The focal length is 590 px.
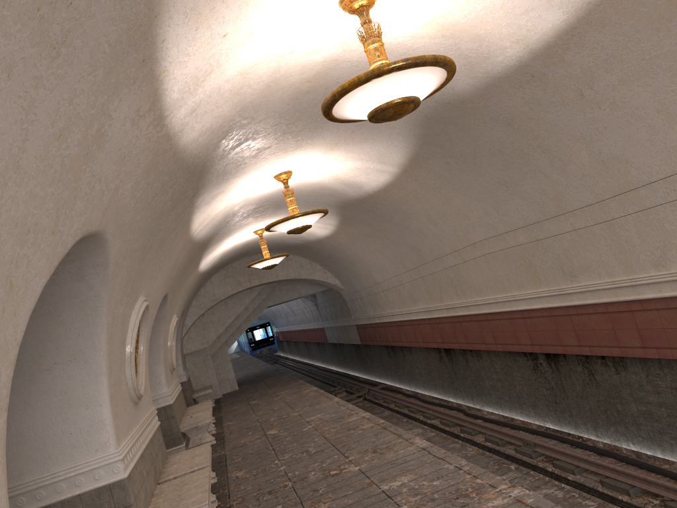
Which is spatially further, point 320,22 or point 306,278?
point 306,278

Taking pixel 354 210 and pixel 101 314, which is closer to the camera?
pixel 101 314

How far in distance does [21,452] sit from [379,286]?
10998 mm

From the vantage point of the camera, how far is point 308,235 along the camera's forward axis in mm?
14996

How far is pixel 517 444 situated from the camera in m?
9.10

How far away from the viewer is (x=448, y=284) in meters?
11.2

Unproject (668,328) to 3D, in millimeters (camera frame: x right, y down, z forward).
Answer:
(3493, 787, 6201)

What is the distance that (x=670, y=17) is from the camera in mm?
4245

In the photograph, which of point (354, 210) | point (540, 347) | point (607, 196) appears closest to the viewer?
point (607, 196)

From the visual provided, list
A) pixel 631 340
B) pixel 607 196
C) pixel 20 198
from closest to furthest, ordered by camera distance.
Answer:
pixel 20 198 < pixel 607 196 < pixel 631 340

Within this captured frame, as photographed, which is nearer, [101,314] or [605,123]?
[101,314]

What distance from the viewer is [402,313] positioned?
1436 centimetres

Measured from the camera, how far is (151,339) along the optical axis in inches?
429

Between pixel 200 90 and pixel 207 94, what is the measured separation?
18cm

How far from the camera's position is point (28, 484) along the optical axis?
5021 millimetres

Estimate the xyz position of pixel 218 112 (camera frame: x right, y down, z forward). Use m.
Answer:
(-1.02, -1.21, 4.99)

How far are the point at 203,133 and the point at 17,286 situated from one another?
2.75 m

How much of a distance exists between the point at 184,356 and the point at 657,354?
15040 mm

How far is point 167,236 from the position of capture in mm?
6999

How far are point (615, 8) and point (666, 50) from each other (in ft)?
1.77

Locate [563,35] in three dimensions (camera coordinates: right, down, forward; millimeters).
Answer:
(1858, -1803, 4839)

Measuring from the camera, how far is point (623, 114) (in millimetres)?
5338

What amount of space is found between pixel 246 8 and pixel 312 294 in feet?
64.2
